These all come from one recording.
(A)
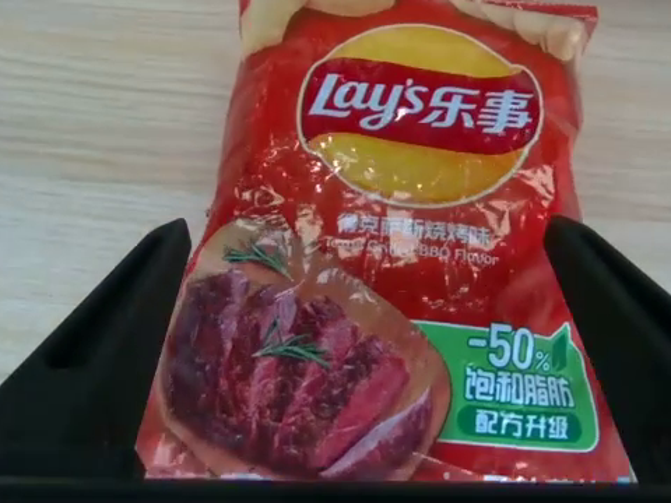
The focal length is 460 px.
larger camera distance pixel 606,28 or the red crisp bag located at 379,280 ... pixel 606,28
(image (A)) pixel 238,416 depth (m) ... 0.134
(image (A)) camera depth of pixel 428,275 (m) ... 0.150
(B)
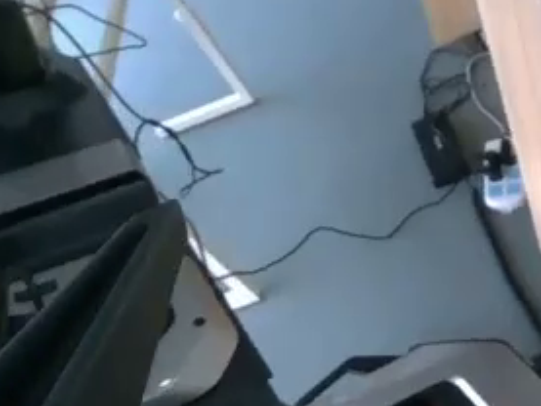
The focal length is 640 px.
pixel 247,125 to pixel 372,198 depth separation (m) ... 0.332
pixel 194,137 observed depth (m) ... 1.768
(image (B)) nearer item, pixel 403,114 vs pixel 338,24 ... pixel 403,114
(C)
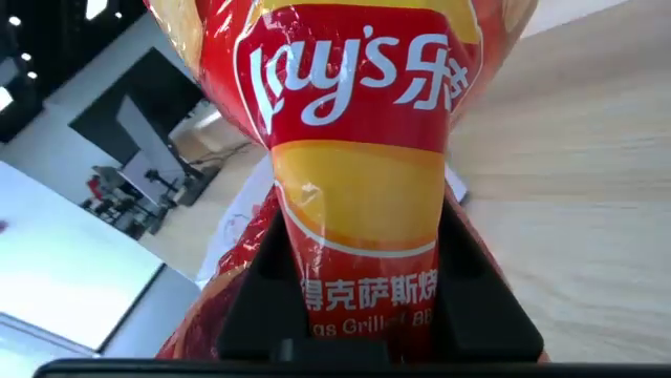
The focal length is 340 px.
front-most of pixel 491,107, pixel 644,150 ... pixel 644,150
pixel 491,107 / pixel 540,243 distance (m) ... 0.225
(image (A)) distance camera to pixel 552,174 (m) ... 0.166
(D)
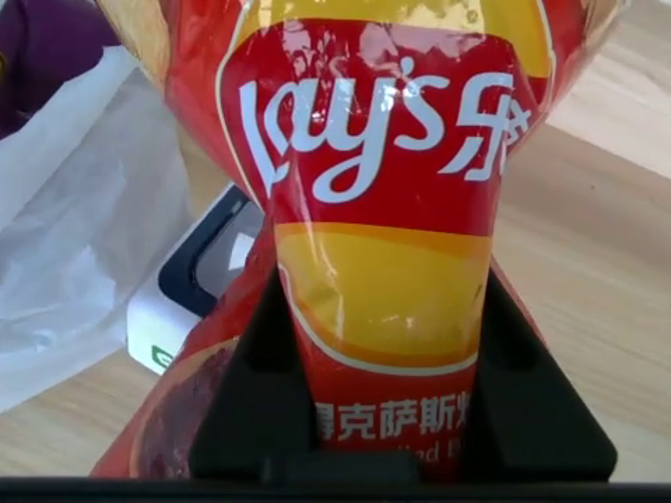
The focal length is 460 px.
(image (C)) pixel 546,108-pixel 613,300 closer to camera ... pixel 613,300
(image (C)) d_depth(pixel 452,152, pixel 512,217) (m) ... 0.119
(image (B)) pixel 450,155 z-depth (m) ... 1.314
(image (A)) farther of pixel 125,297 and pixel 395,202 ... pixel 395,202
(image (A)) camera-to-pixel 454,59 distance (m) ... 0.181
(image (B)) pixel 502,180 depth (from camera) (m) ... 1.226
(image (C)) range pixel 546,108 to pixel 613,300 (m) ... 0.230
